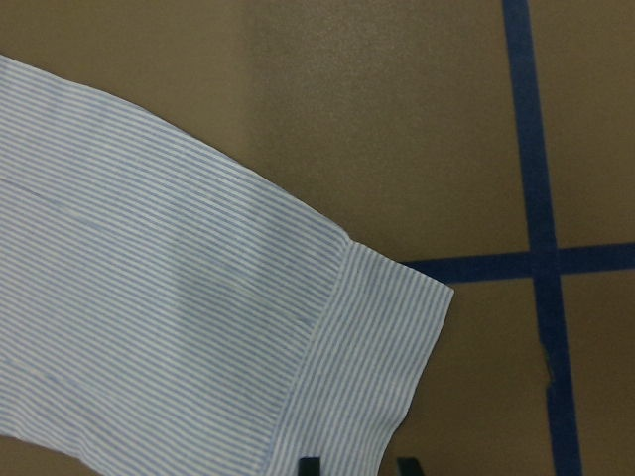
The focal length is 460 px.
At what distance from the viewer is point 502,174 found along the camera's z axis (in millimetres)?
178

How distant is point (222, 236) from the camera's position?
0.187 m

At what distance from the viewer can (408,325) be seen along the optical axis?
174mm

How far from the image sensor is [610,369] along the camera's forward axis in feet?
0.554

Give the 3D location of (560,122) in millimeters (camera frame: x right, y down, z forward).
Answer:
(93, -44, 177)

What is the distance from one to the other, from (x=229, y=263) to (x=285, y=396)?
5.7 cm

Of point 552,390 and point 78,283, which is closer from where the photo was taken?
point 552,390

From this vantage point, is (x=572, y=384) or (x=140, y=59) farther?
(x=140, y=59)

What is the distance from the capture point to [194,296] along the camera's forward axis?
0.186 m

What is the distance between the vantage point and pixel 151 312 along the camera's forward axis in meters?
0.187

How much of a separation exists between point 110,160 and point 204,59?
2.30 inches

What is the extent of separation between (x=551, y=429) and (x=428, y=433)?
4.5cm

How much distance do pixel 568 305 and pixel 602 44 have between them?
103 mm

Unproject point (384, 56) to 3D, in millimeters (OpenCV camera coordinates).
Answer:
(27, -73, 186)

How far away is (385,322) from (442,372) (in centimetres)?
2.8

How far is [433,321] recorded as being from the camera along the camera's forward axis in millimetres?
174

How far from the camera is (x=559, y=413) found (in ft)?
0.555

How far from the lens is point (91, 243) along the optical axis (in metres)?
0.192

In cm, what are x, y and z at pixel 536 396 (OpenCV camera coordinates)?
(8.1, 5.9, 17.0)

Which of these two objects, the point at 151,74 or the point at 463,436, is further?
the point at 151,74

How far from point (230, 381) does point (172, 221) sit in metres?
0.069
